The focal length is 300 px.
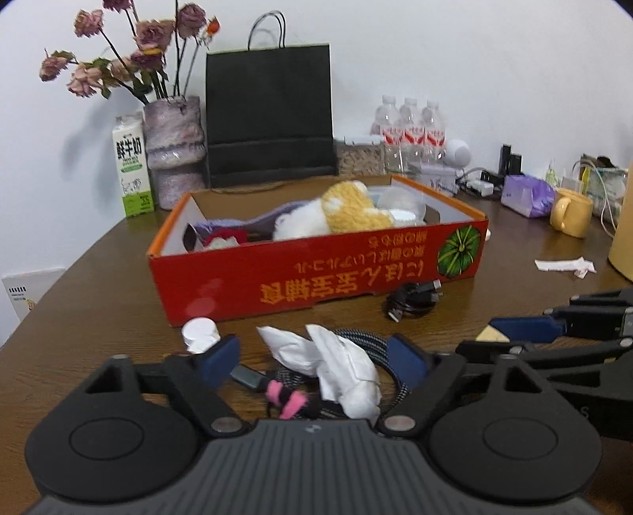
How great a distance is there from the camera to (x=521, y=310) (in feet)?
0.801

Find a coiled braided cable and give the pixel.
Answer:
(372,344)

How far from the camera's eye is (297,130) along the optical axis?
54.3cm

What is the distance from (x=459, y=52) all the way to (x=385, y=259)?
738 millimetres

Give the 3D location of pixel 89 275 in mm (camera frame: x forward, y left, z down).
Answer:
(335, 324, 14)

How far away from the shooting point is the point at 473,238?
273 millimetres

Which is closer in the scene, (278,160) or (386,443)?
(386,443)

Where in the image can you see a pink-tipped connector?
[286,400]

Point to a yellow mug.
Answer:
[571,211]

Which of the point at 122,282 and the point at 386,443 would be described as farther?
the point at 122,282

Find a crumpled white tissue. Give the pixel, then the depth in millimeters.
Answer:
(336, 363), 149 millimeters

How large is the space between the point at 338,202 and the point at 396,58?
1.835 feet

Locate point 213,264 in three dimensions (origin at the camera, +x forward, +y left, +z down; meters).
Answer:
(0.218, 0.078, -0.001)

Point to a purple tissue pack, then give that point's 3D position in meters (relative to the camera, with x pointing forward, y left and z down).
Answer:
(528, 195), at (0.487, -0.449, -0.146)

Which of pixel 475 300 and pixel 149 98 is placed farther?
pixel 149 98

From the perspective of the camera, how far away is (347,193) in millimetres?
301

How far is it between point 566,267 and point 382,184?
0.322 metres

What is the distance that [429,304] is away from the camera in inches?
9.82

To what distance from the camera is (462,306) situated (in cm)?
25.7

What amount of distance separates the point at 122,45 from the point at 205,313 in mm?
731

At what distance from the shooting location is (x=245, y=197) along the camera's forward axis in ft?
1.386

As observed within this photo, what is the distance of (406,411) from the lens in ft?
0.212
